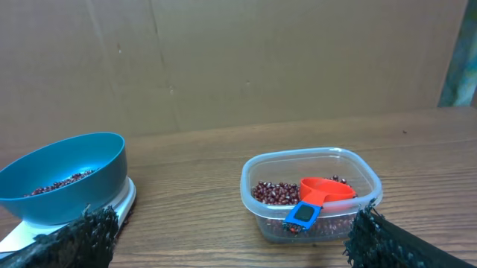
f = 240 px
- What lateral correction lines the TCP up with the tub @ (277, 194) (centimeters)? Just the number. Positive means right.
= 5.6
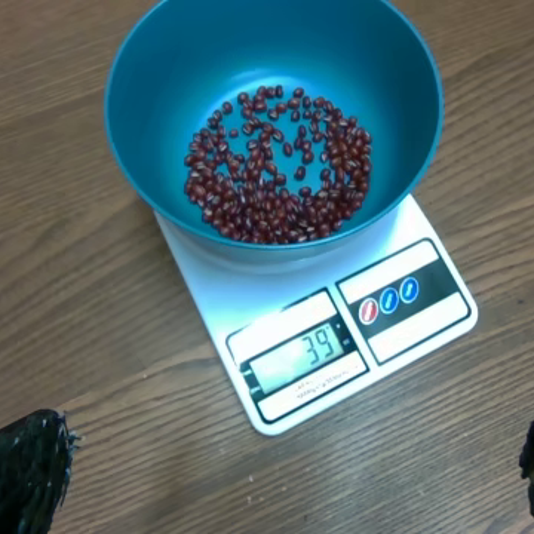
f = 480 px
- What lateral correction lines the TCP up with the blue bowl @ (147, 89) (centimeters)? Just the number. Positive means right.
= -8.6
